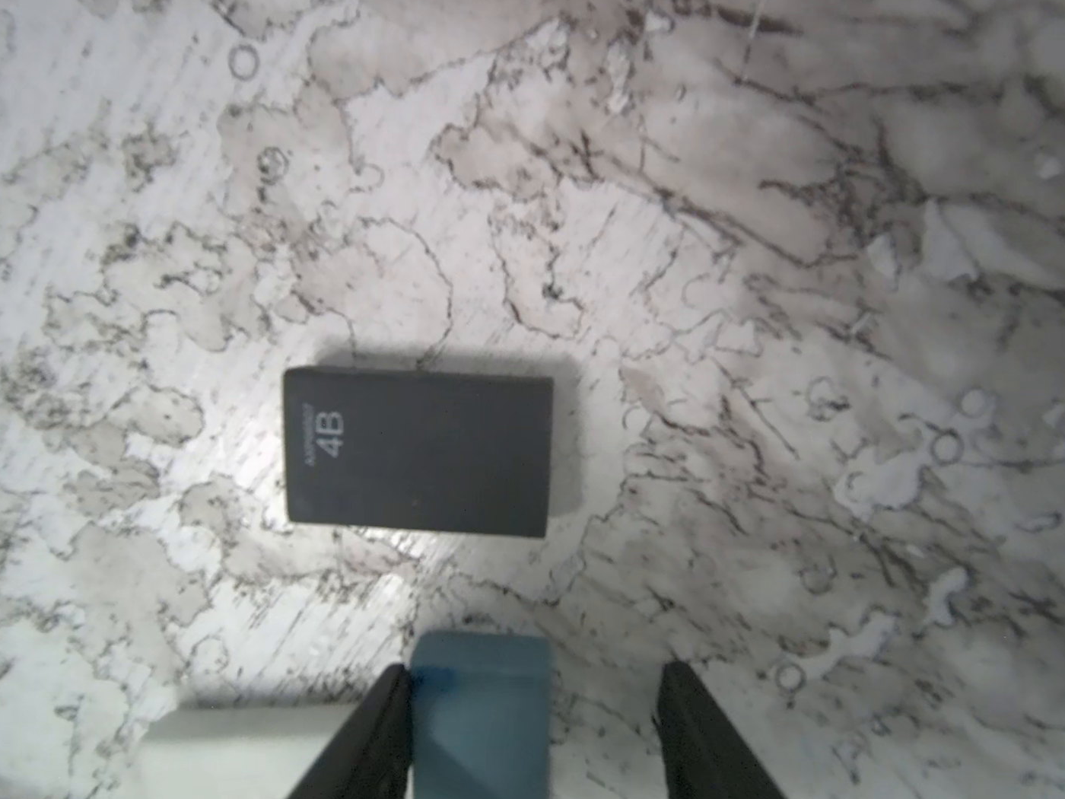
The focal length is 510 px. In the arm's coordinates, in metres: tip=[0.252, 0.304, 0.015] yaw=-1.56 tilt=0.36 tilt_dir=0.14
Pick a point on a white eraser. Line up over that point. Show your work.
White eraser: pixel (238, 765)
Going straight down, the gripper lands at: (542, 701)
Offset right in the picture ~ -0.058 m
Offset up in the picture ~ -0.014 m
Picture right, in the arm's axes = (cos(yaw), sin(yaw)) = (cos(-1.56), sin(-1.56)) = (0.011, -1.000)
Picture up, in the arm's axes = (-sin(yaw), cos(yaw)) = (1.000, 0.011)
Move = offset right * picture right + offset up * picture up = -0.058 * (0.011, -1.000) + (-0.014) * (1.000, 0.011) = (-0.015, 0.058) m
New position = tip + move = (0.252, 0.304) + (-0.015, 0.058) = (0.237, 0.362) m
Length of the move = sqrt((-0.015)**2 + 0.058**2) = 0.060 m
Lined up already (within 0.02 m)? 0.060 >= 0.02, so no
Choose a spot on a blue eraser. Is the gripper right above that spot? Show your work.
Blue eraser: pixel (482, 741)
Going straight down, the gripper lands at: (542, 701)
Offset right in the picture ~ -0.010 m
Offset up in the picture ~ -0.001 m
Picture right, in the arm's axes = (cos(yaw), sin(yaw)) = (cos(-1.56), sin(-1.56)) = (0.011, -1.000)
Picture up, in the arm's axes = (-sin(yaw), cos(yaw)) = (1.000, 0.011)
Move = offset right * picture right + offset up * picture up = -0.010 * (0.011, -1.000) + (-0.001) * (1.000, 0.011) = (-0.001, 0.010) m
New position = tip + move = (0.252, 0.304) + (-0.001, 0.010) = (0.251, 0.314) m
Length of the move = sqrt((-0.001)**2 + 0.010**2) = 0.010 m
Lined up (within 0.02 m)? 0.010 < 0.02, so yes
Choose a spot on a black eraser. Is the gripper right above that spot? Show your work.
Black eraser: pixel (418, 451)
Going straight down, the gripper lands at: (542, 701)
Offset right in the picture ~ -0.022 m
Offset up in the picture ~ 0.044 m
Picture right, in the arm's axes = (cos(yaw), sin(yaw)) = (cos(-1.56), sin(-1.56)) = (0.011, -1.000)
Picture up, in the arm's axes = (-sin(yaw), cos(yaw)) = (1.000, 0.011)
Move = offset right * picture right + offset up * picture up = -0.022 * (0.011, -1.000) + 0.044 * (1.000, 0.011) = (0.044, 0.022) m
New position = tip + move = (0.252, 0.304) + (0.044, 0.022) = (0.296, 0.326) m
Length of the move = sqrt(0.044**2 + 0.022**2) = 0.049 m
Lined up (within 0.02 m)? 0.049 >= 0.02, so no
